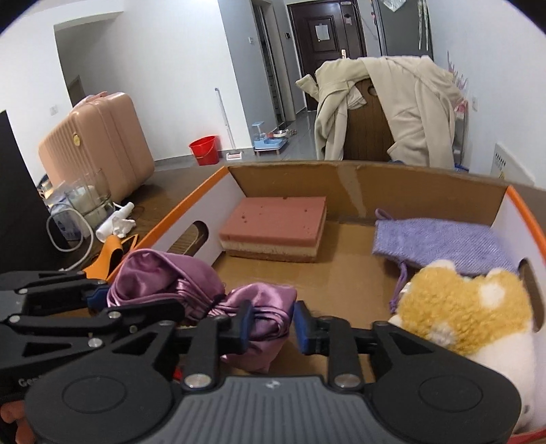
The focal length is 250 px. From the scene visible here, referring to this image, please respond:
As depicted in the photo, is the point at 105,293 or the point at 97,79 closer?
the point at 105,293

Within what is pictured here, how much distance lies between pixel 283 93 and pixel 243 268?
152.72 inches

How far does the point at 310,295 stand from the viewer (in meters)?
0.210

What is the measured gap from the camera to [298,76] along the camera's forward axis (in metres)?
3.633

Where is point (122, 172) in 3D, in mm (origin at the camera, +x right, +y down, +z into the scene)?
(-306, -148, 429)

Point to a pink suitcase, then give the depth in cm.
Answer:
[95,143], 36.4 cm

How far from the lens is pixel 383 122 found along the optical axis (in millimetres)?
746

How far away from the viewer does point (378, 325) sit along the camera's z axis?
0.088 metres

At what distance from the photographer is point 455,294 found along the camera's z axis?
0.122 metres

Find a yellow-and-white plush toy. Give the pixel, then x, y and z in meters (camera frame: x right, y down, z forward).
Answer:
[468,314], at (0.112, 0.039, 0.111)

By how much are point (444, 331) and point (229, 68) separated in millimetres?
2731

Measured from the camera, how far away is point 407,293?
0.461 ft

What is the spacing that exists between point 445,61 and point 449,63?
0.441 feet

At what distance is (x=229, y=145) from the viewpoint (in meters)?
2.701

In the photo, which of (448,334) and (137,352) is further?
(448,334)

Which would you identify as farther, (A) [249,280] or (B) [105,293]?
(A) [249,280]

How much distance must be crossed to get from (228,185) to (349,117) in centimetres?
69.2

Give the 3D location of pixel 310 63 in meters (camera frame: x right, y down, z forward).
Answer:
(0.623, -3.146, 3.494)

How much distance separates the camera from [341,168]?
0.808 feet
